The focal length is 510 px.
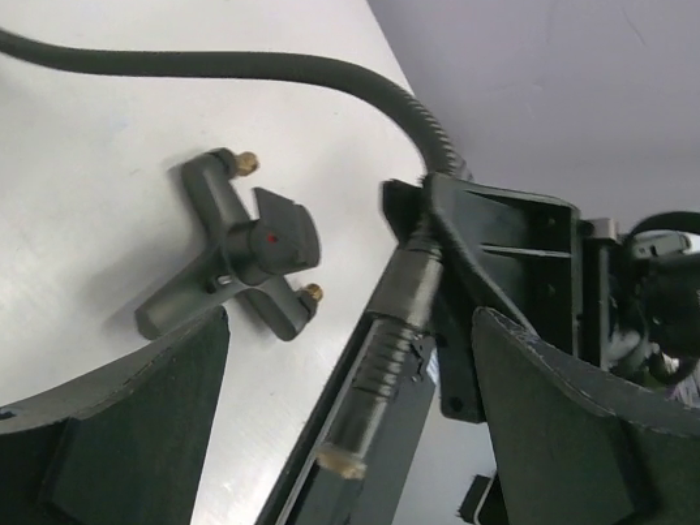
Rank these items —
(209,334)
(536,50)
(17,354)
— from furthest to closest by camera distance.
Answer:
(536,50)
(17,354)
(209,334)

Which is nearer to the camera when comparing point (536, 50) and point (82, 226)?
point (82, 226)

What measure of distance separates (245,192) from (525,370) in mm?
407

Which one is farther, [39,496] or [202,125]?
[202,125]

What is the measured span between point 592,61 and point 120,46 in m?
0.64

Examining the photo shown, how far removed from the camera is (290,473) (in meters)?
0.46

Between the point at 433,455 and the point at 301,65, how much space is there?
1.801 ft

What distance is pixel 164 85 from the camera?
42.7 cm

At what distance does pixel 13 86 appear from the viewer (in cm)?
33.2

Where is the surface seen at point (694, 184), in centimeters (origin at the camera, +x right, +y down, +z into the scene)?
(54.6, -12.4, 79.7)

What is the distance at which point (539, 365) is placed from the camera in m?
0.10

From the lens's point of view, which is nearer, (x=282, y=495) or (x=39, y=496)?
(x=39, y=496)

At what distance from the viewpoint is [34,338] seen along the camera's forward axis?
1.029ft

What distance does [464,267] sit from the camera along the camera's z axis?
191mm

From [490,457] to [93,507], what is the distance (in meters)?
0.78

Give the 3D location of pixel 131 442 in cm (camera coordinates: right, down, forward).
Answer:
(-3.8, 3.1, 8.8)

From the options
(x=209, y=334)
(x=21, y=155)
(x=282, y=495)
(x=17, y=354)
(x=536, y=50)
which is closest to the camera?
(x=209, y=334)

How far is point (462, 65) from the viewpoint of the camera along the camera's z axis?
0.80 meters

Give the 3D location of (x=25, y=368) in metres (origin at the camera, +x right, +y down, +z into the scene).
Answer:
(-0.195, 0.063, 0.307)

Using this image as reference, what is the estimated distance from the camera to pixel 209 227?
16.51 inches

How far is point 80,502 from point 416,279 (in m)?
0.13

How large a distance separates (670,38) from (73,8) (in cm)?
71.8

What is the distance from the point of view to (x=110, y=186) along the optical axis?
37.2 cm
